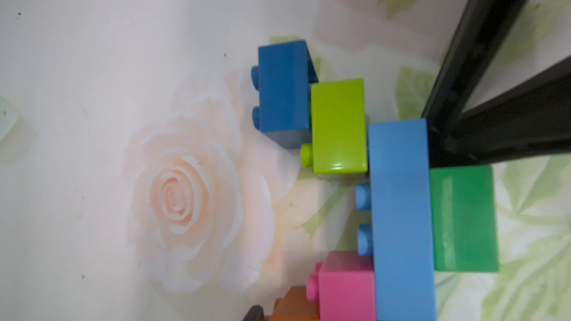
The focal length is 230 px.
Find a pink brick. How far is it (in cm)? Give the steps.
Pixel: (342, 282)
Edge pixels: (319, 313), (375, 310)
Size in pixels = sqrt((375 - 319)**2 + (313 - 310)**2) = 56 px
True size ~ 2.0 cm
Distance = focal length * true size / size in pixels = 230 * 2.0 / 56 = 8.2 cm
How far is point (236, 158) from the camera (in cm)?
12.8
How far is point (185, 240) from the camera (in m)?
0.133
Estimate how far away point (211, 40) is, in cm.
13.4
